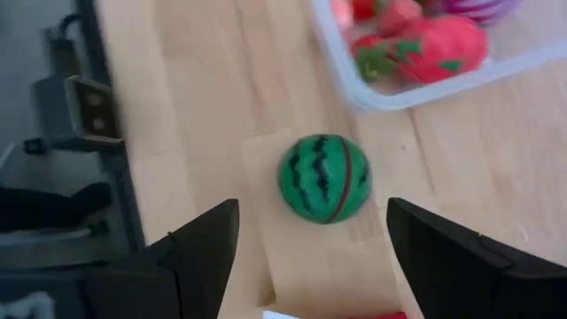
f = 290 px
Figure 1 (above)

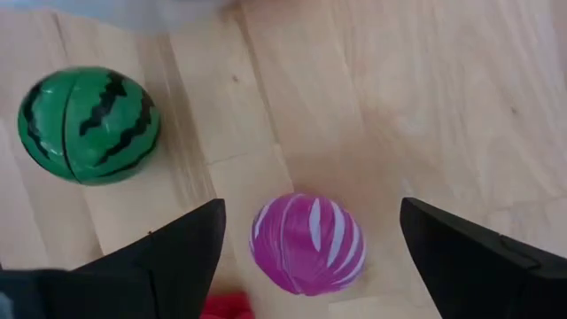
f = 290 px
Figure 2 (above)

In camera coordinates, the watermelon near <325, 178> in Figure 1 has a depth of 168 millimetres.
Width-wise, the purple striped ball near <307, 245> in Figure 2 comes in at 51 millimetres.
